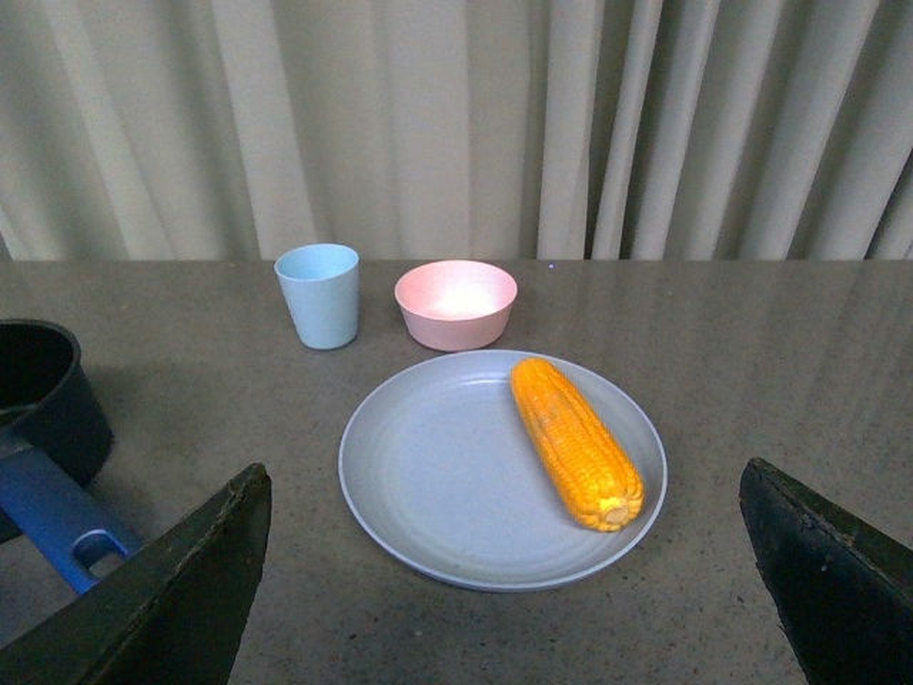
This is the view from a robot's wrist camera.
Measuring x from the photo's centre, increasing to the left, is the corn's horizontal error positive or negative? negative
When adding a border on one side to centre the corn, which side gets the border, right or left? right
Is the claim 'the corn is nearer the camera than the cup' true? yes
